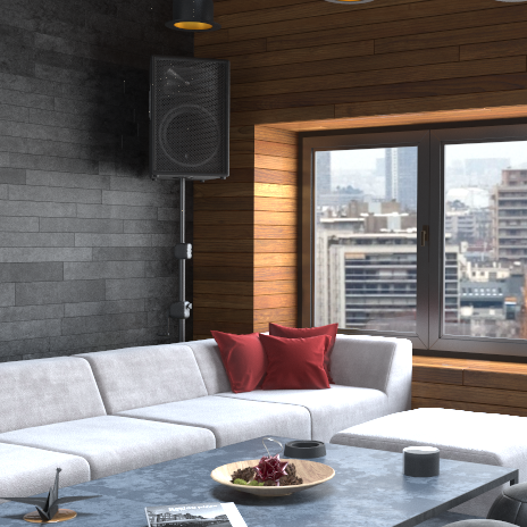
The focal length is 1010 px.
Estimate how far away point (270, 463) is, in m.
3.188
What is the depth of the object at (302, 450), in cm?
378.2
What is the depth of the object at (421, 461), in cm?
348.1
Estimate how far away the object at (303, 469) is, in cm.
322.3
